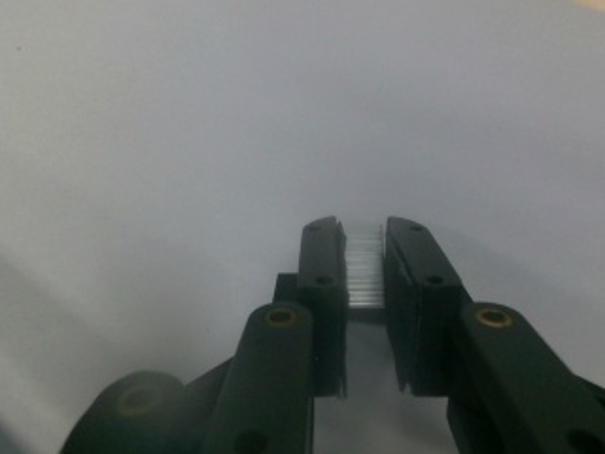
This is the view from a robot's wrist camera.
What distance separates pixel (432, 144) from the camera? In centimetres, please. 13.3 cm from the camera.
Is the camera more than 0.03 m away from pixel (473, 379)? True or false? True.
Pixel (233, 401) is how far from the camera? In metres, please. That's 0.053 m.
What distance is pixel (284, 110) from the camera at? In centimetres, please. Pixel (284, 110) sits about 14.3 cm away.
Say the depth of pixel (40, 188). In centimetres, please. Around 13.2 cm.
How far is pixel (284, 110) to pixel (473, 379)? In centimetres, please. Around 10.9 cm, point to point.
